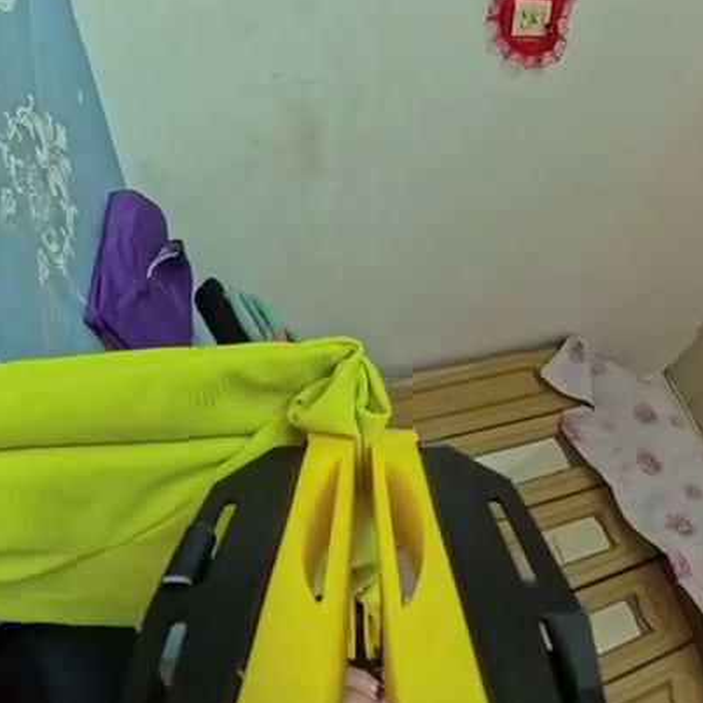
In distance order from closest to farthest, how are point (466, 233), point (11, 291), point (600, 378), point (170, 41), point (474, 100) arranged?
point (11, 291)
point (170, 41)
point (474, 100)
point (466, 233)
point (600, 378)

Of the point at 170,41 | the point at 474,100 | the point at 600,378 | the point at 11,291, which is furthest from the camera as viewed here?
the point at 600,378

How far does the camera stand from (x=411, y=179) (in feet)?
5.140

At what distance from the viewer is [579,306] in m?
2.250

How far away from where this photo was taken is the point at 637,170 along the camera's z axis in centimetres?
168.5

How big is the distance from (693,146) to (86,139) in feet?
6.801

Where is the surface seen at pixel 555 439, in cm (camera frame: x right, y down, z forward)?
(92.5, 37.5, 207.0)

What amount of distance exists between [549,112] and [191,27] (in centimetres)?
110.0

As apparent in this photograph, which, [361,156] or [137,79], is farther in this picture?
[361,156]

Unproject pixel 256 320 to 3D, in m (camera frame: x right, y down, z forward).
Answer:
(-0.269, -0.091, 1.381)

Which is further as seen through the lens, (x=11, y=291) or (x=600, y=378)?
(x=600, y=378)

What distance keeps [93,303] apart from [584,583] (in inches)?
76.40

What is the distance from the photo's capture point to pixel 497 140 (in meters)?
1.514

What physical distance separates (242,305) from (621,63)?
1.451 m

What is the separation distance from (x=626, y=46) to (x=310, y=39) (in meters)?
1.003

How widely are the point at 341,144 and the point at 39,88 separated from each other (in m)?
0.871

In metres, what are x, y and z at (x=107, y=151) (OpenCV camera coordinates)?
(-0.620, -0.537, 1.141)

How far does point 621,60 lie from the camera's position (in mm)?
1338

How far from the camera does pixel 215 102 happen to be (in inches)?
48.42

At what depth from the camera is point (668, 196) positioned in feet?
5.909

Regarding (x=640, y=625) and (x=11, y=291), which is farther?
(x=640, y=625)

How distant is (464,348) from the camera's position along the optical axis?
2.289m

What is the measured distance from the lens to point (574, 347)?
230.4 cm
